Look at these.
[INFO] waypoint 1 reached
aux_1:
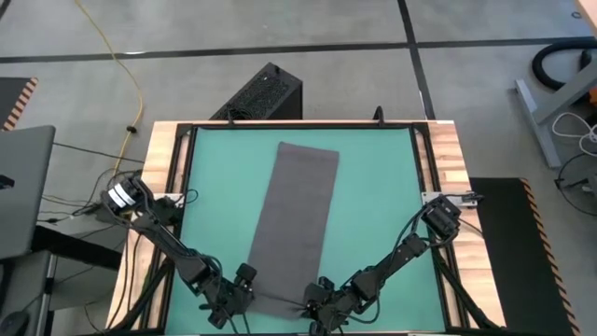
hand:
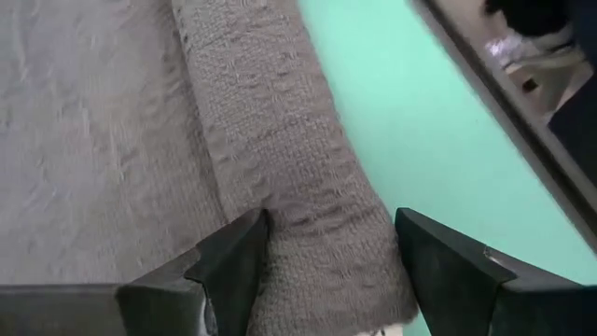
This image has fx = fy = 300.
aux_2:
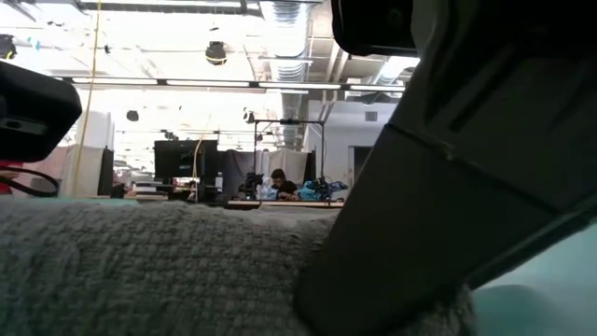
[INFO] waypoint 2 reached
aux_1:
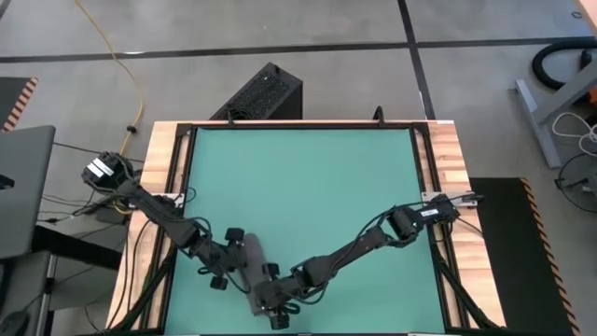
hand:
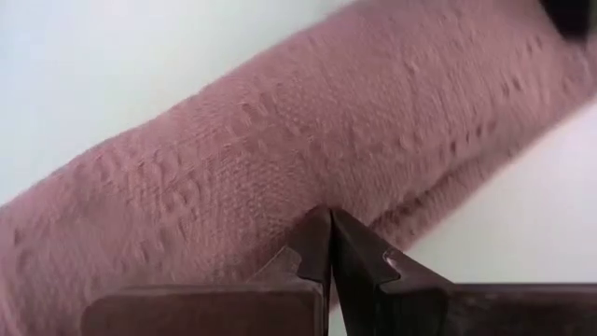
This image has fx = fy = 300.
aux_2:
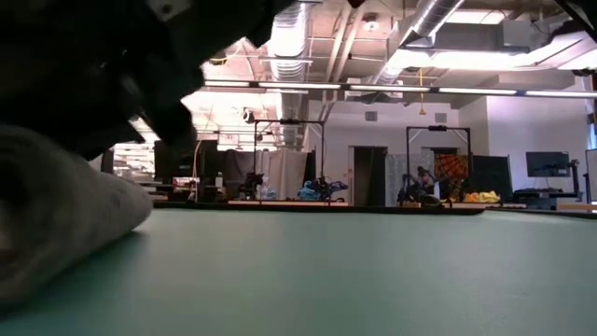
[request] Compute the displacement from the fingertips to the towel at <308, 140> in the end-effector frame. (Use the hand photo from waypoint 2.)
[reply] left by 0.008 m, then up by 0.028 m, then forward by 0.010 m
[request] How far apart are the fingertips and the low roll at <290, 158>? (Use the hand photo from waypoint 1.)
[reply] approximately 0.027 m
